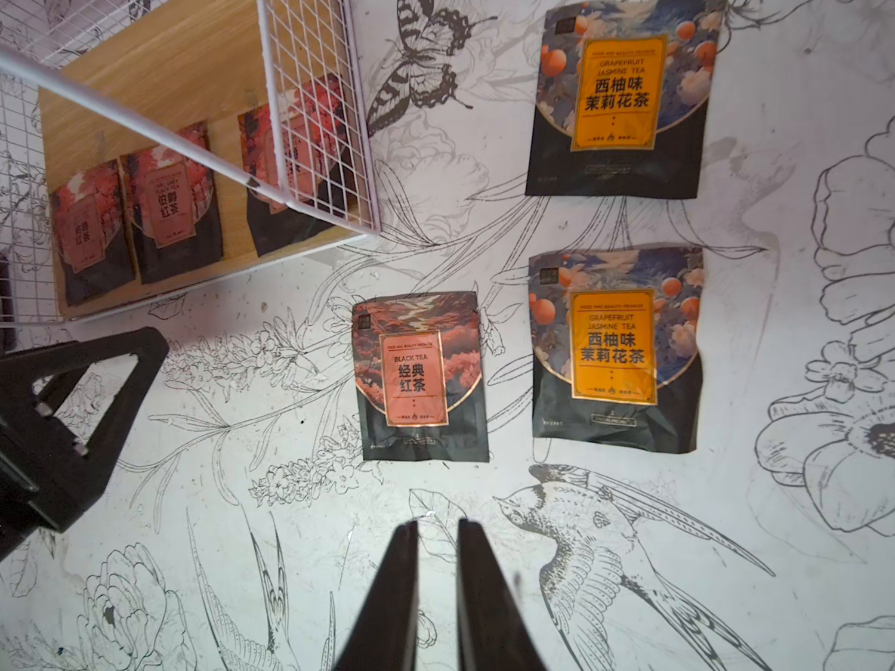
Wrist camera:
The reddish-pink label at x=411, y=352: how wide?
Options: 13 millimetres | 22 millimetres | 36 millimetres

36 millimetres

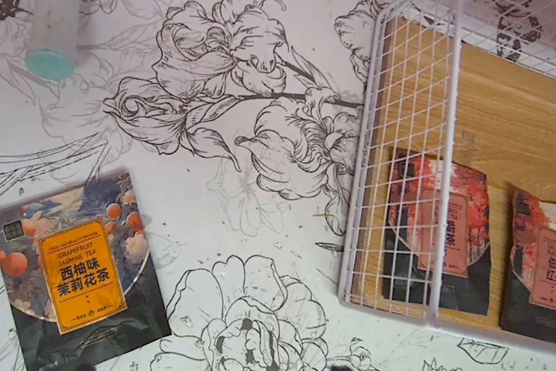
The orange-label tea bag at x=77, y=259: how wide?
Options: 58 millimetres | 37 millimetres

37 millimetres

